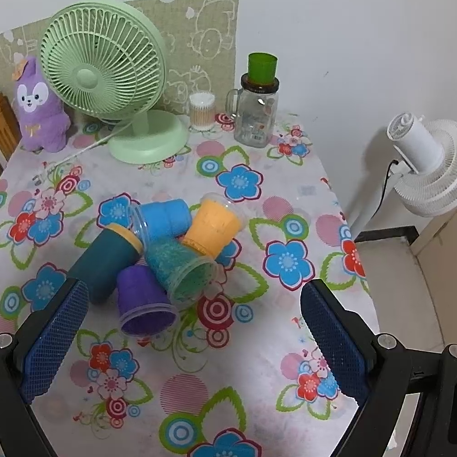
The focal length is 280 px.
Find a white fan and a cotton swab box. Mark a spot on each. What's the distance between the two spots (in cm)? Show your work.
White fan: at (433, 166), depth ≈ 51.7 cm
Cotton swab box: at (203, 111), depth ≈ 57.1 cm
Gap across the image ≈ 60.0 cm
Depth gap = 57.1 − 51.7 = 5.4 cm
Straight-line distance = √(gap across the image² + depth gap²) = √(60.0² + 5.4²) = 60.2 cm
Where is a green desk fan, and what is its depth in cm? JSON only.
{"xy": [109, 80], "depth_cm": 35.9}
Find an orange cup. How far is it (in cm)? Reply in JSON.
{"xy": [214, 230], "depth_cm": 37.8}
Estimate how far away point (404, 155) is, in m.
0.56
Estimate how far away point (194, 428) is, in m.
0.26
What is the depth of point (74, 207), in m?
0.48
